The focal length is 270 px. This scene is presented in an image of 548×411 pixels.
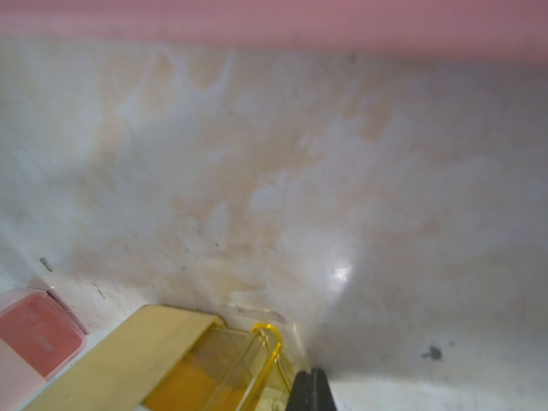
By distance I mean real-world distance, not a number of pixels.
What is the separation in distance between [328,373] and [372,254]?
0.180 ft

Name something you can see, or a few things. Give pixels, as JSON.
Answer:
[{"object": "clear yellow tray", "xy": [232, 382]}]

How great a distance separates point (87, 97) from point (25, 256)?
189 millimetres

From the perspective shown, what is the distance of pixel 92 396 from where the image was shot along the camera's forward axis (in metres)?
0.09

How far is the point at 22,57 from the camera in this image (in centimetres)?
9.2

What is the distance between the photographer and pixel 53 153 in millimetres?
112

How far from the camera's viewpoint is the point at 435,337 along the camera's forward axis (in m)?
0.06

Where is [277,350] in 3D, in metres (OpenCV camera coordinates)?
(0.002, 0.049, 0.095)

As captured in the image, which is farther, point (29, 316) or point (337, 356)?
point (29, 316)

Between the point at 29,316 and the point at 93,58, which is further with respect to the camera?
the point at 29,316

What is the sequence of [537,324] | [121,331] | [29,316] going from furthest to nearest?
1. [29,316]
2. [121,331]
3. [537,324]

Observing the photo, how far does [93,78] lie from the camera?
8.0 centimetres

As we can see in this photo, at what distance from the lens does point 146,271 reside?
0.405 ft

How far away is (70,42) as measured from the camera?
3.06 inches

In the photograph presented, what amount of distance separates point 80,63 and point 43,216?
10.2 centimetres

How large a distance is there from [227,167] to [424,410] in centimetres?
8.8

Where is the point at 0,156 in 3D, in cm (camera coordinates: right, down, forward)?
(-11.9, -2.0, 13.9)

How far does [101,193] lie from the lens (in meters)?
0.11
